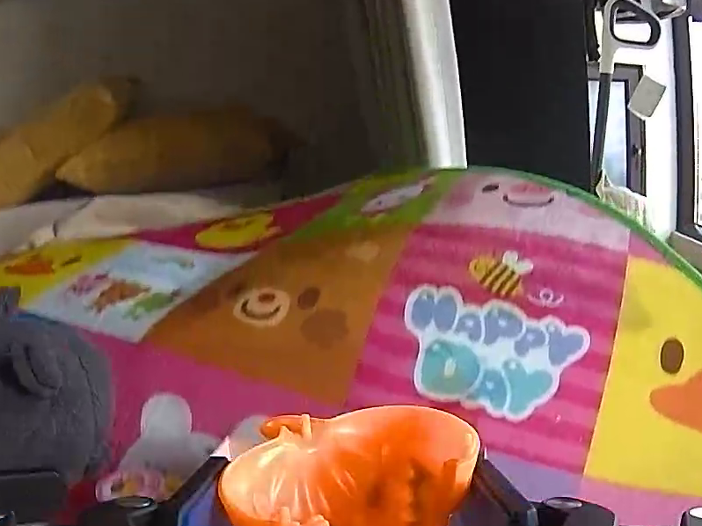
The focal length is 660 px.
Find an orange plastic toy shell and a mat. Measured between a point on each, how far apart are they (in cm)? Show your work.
Orange plastic toy shell: pixel (352, 494), depth ≈ 12.4 cm
Mat: pixel (423, 320), depth ≈ 52.5 cm
Difference across the image ≈ 6.8 cm
Depth difference = 52.5 - 12.4 = 40.1 cm
Straight-line distance = √(difference across the image² + depth difference²) = √(6.8² + 40.1²) = 40.7 cm
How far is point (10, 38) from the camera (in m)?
1.250
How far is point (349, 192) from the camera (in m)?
0.814
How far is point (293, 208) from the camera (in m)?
0.852
